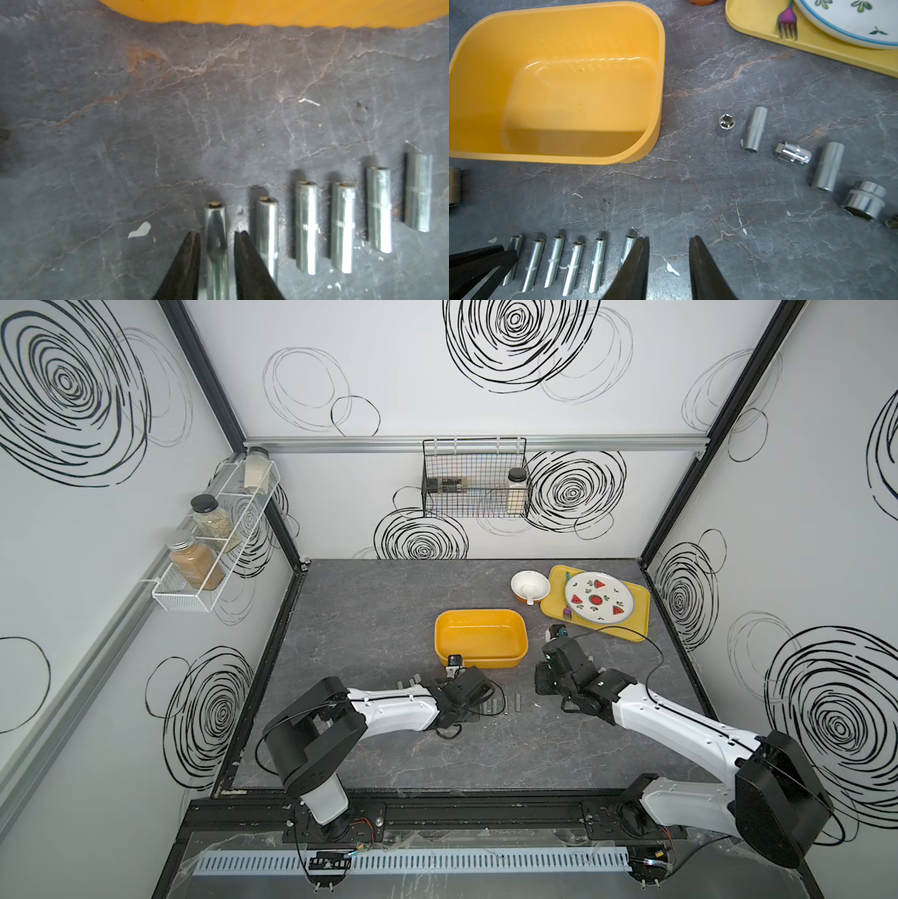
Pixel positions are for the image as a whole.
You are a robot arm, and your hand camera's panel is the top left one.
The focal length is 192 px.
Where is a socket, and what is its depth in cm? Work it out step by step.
Location: (216, 233)
Edges: (205, 251), (227, 250)
Apparent size = sqrt((227 - 205)**2 + (251 - 250)**2) = 22 px
True size ~ 1.1 cm
Distance = focal length * true size / apparent size = 192 * 1.1 / 22 = 9.6 cm
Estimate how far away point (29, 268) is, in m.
0.089
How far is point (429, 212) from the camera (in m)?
0.124
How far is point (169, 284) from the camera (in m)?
0.061
